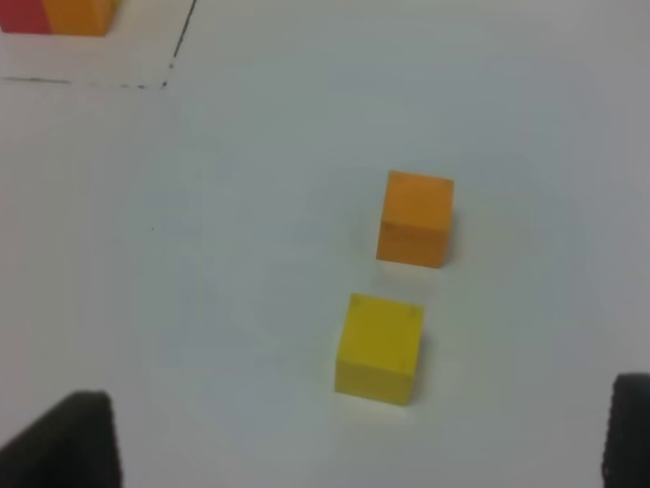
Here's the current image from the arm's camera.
- Which is further into the scene, the loose orange cube seen at <416, 217> or point <165, 46>?
= point <165, 46>
- Which is further into the scene, the loose yellow cube seen at <378, 348> or point <12, 209>?
= point <12, 209>
- Which is further into the scene, point <223, 316> or point <400, 370>?
= point <223, 316>
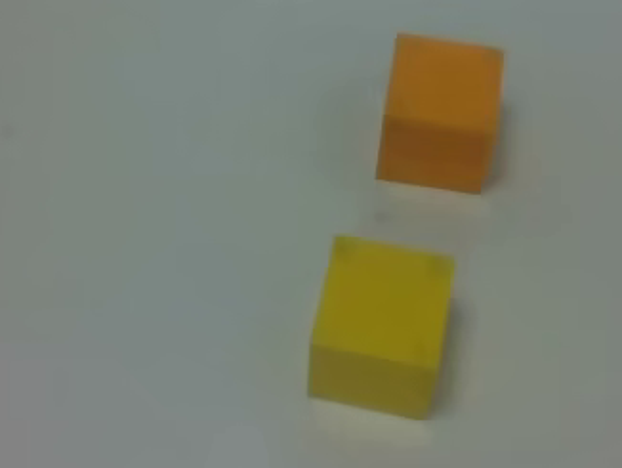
- Which is further into the scene, point <439, 211> or the yellow cube seen at <380, 329>?
= point <439, 211>
- Which is further into the scene, point <411, 23> or the orange cube seen at <439, 111>?
= point <411, 23>
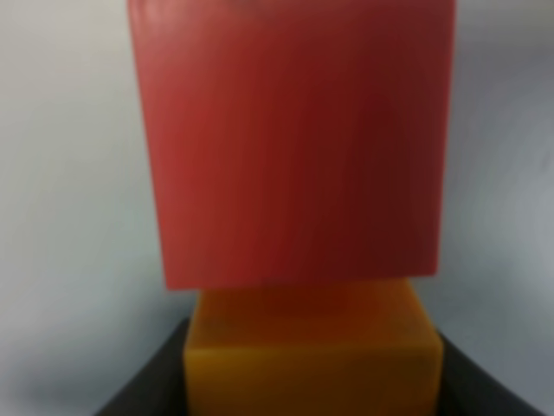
- Which is further into the scene, the red cube seen at <294, 138> or point <500, 186>?
= point <500, 186>
- Which is further into the scene, point <132, 185> or point <360, 383>?
= point <132, 185>
